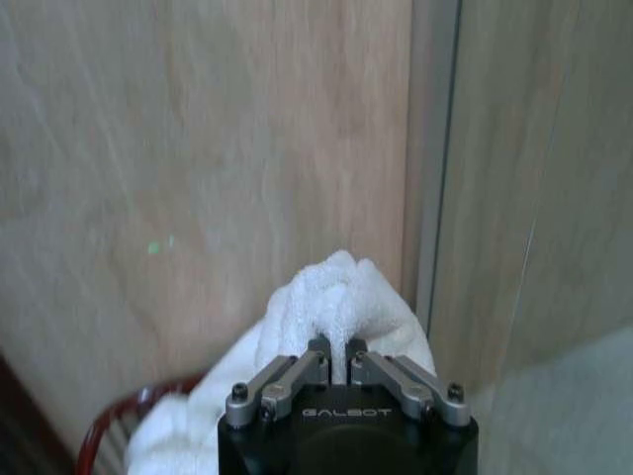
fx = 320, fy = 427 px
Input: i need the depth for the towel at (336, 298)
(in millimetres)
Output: About 212 mm.
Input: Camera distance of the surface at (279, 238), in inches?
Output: About 16.1 in.
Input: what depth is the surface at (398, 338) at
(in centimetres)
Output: About 21.3 cm.
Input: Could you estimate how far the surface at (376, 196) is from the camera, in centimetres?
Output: About 42.4 cm.
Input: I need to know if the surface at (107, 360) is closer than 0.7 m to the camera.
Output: Yes.
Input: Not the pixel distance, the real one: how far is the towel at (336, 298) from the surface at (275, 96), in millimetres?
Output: About 204 mm.
